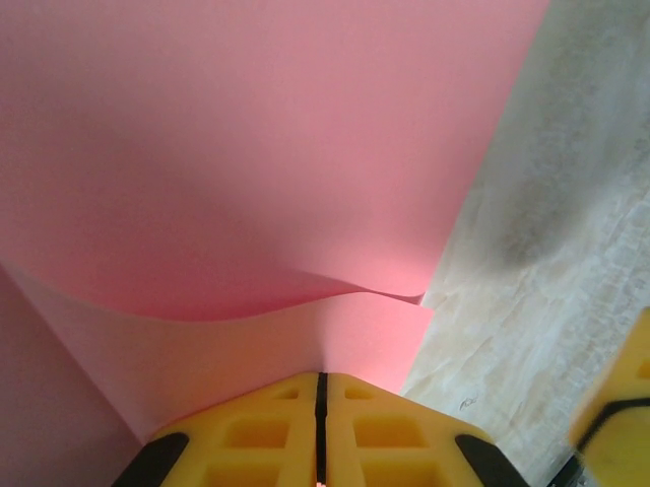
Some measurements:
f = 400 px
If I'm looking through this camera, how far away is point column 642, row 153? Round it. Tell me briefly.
About 0.19 m from the camera.
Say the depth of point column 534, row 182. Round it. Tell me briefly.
Somewhere near 0.13 m.
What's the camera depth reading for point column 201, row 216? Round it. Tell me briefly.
The camera is 0.06 m from point column 201, row 216.
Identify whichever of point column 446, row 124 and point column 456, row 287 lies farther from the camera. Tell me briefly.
That's point column 456, row 287.
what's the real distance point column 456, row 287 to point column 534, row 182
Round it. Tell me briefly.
It comes to 0.04 m.
